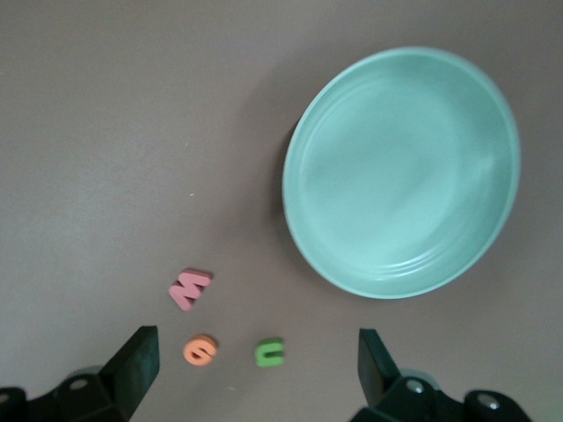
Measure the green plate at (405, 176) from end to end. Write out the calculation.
Actual size ≈ 19.9 cm
Edges: (343, 289), (459, 58)
Size in the image = √((459 - 343)² + (289 - 58)²) = 258 px
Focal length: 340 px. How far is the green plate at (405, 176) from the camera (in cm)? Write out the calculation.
Distance = focal length · actual size / size in the image = 340 · 19.9 / 258 = 26.2 cm
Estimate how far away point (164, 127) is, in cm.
25.8
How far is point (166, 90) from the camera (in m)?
0.252
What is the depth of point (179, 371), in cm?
30.8
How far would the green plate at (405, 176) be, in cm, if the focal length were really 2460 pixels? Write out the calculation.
Distance = focal length · actual size / size in the image = 2460 · 19.9 / 258 = 189.7 cm
